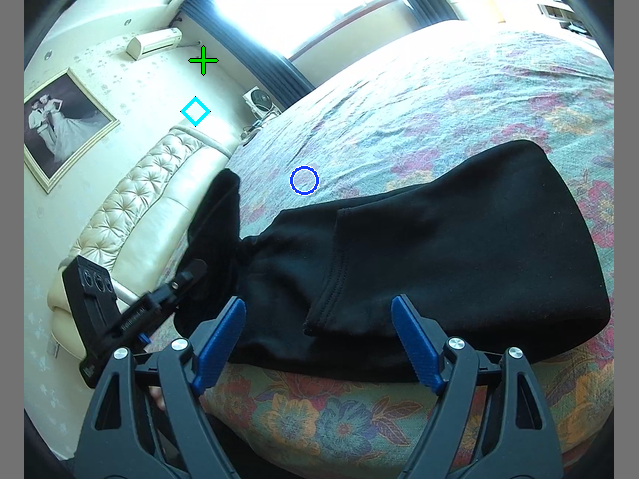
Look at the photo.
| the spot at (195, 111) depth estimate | 181.4 centimetres |
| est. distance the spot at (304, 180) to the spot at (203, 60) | 311.9 centimetres |
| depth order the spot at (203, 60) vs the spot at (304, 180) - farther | the spot at (203, 60) |
